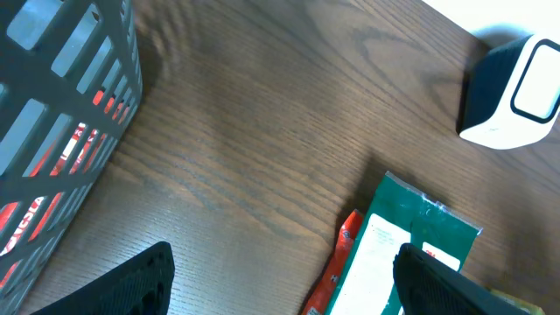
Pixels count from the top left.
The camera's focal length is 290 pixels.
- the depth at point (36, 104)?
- Somewhere near 0.085 metres.
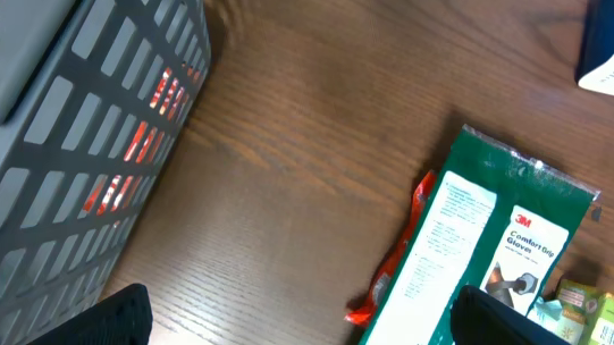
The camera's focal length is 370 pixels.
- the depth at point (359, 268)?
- Somewhere near 0.370 metres.
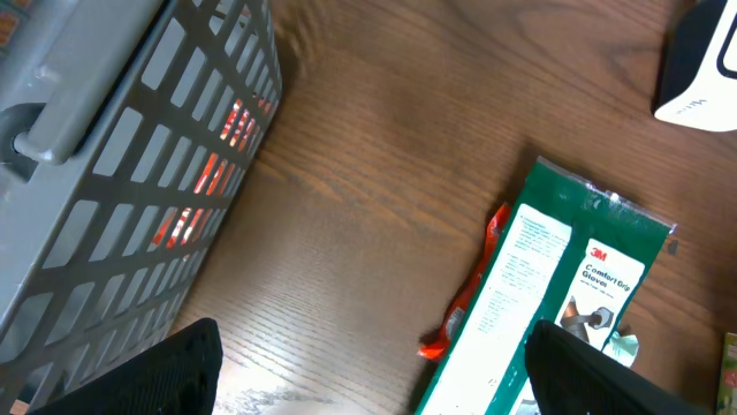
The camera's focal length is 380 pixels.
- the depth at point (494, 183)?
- Somewhere near 0.379 metres.
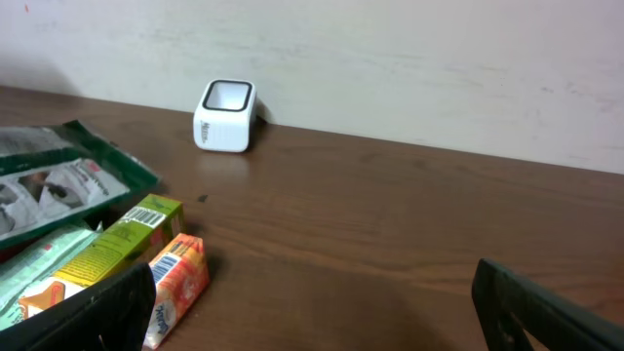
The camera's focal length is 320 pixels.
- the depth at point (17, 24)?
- Somewhere near 0.625 metres.
